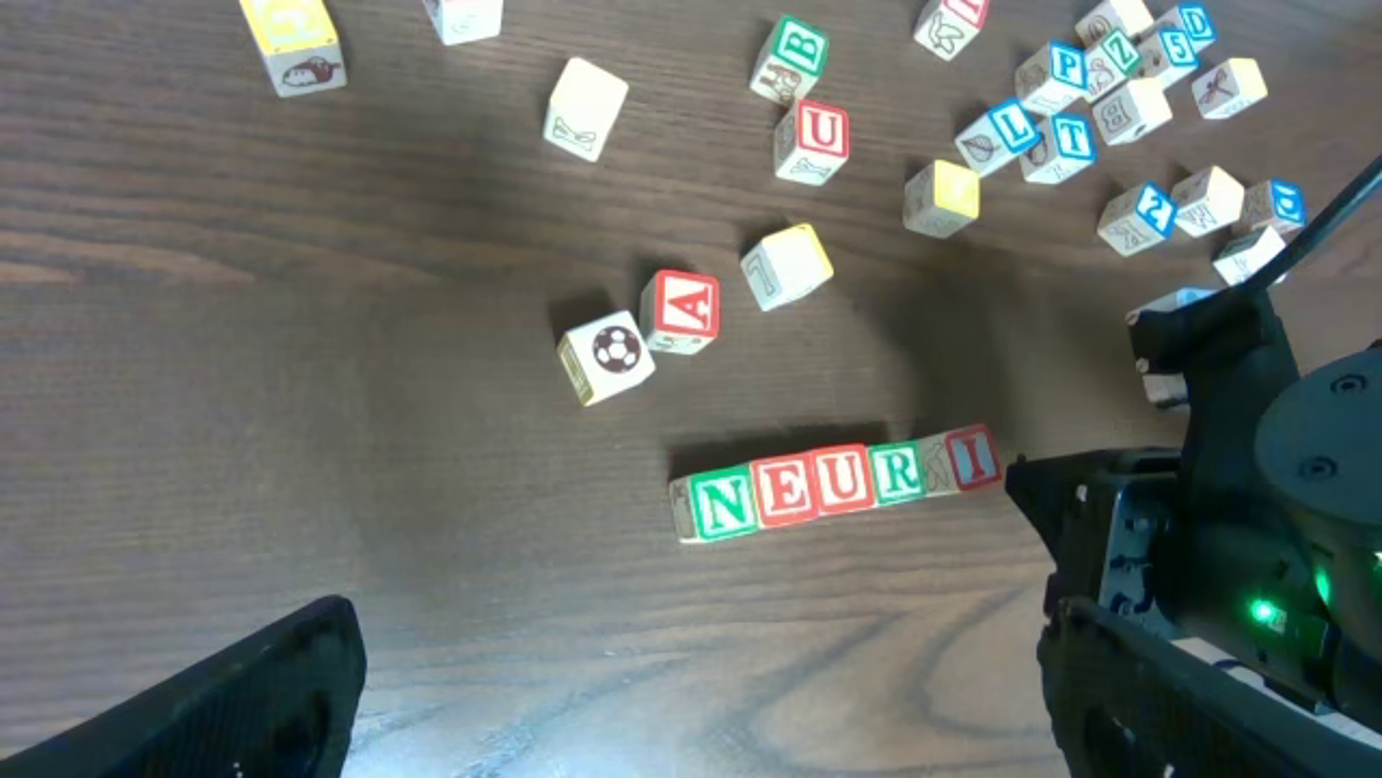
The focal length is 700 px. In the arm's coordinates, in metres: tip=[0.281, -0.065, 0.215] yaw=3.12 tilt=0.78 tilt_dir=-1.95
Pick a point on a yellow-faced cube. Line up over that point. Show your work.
Yellow-faced cube: at (942, 186)
Where the gripper would land: (517, 595)
Error right in the image ≈ 0.207 m
Error up in the image ≈ 0.219 m
Image right, in the arm's axes = (cos(yaw), sin(yaw)) = (cos(3.12), sin(3.12)) = (-1.000, 0.022)
Image up, in the arm's axes = (-sin(yaw), cos(yaw)) = (-0.022, -1.000)
Move = error right · image right + error up · image up = 0.207 · (-1.000, 0.022) + 0.219 · (-0.022, -1.000) = (-0.212, -0.214) m
Target = tip + move = (0.281, -0.065) + (-0.212, -0.214) = (0.069, -0.279) m
Length of the move = √((-0.212)² + (-0.214)²) = 0.301 m
Lined up before the move (within 0.02 m)? 0.301 ≥ 0.02, so no
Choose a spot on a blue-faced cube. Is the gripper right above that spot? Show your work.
Blue-faced cube: at (1000, 137)
Where the gripper would land: (517, 595)
Error right in the image ≈ 0.254 m
Error up in the image ≈ 0.263 m
Image right, in the arm's axes = (cos(yaw), sin(yaw)) = (cos(3.12), sin(3.12)) = (-1.000, 0.022)
Image up, in the arm's axes = (-sin(yaw), cos(yaw)) = (-0.022, -1.000)
Move = error right · image right + error up · image up = 0.254 · (-1.000, 0.022) + 0.263 · (-0.022, -1.000) = (-0.260, -0.257) m
Target = tip + move = (0.281, -0.065) + (-0.260, -0.257) = (0.021, -0.322) m
Length of the move = √((-0.260)² + (-0.257)²) = 0.366 m
Lined up (within 0.02 m)? 0.366 ≥ 0.02, so no
